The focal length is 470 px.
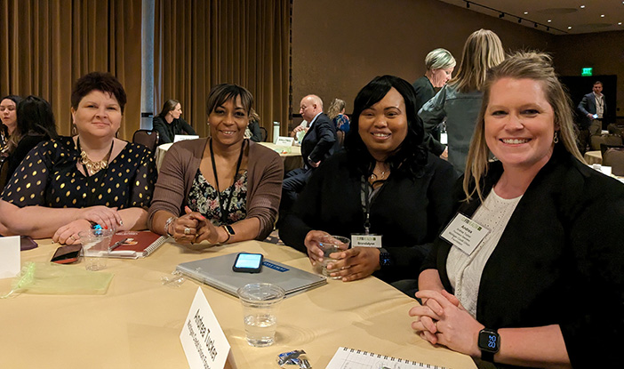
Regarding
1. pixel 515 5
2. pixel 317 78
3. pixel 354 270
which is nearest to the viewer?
pixel 354 270

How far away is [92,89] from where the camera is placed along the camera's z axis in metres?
2.11

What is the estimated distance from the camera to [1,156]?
3.69 meters

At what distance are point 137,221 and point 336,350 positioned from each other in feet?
4.27

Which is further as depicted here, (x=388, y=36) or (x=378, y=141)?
(x=388, y=36)

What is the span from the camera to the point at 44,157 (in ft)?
6.72

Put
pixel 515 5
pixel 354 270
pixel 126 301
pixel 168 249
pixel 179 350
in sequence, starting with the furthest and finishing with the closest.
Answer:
pixel 515 5, pixel 168 249, pixel 354 270, pixel 126 301, pixel 179 350

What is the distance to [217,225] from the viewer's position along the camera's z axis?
2223 mm

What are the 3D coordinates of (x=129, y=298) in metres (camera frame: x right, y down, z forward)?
(-0.46, 0.29, 1.20)

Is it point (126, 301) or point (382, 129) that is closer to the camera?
point (126, 301)

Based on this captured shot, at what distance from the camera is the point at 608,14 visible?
1152 cm

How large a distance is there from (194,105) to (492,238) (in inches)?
280

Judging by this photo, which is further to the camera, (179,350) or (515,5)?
(515,5)

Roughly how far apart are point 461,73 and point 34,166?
2429mm

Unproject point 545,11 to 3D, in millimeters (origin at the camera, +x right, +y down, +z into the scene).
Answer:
(5628, -4181, 11391)

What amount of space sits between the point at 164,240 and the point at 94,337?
79 centimetres

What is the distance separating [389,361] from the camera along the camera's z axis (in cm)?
90

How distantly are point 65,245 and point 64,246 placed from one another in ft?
0.18

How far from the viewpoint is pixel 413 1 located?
34.2 ft

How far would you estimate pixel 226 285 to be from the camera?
49.4 inches

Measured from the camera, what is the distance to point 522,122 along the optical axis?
121cm

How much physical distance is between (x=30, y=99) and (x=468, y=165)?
10.2ft

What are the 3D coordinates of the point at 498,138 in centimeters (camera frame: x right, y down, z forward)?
(50, -12, 126)
